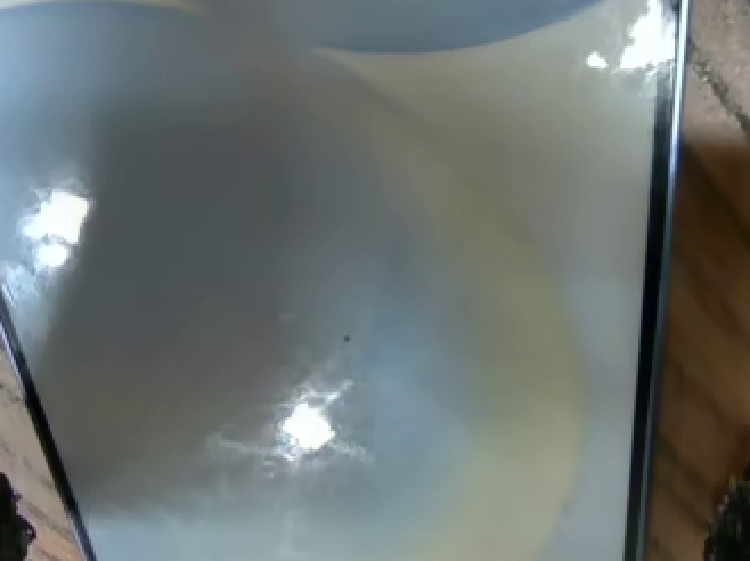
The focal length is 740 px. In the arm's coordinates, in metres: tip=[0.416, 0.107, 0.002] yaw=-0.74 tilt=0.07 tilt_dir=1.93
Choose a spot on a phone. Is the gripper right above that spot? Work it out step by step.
Phone: at (297, 60)
Spot straight below the gripper: (375, 516)
Gap right in the picture ~ -0.007 m
Gap up in the picture ~ 0.058 m
Picture right, in the arm's axes = (cos(yaw), sin(yaw)) = (cos(-0.74), sin(-0.74)) = (0.738, -0.674)
Picture up, in the arm's axes = (-sin(yaw), cos(yaw)) = (0.674, 0.738)
Move = gap right * picture right + gap up * picture up = -0.007 * (0.738, -0.674) + 0.058 * (0.674, 0.738) = (0.034, 0.048) m
Goal = tip + move = (0.416, 0.107) + (0.034, 0.048) = (0.450, 0.155) m
Length of the move = sqrt(0.034**2 + 0.048**2) = 0.059 m
Lined up (within 0.02 m)? 0.059 >= 0.02, so no
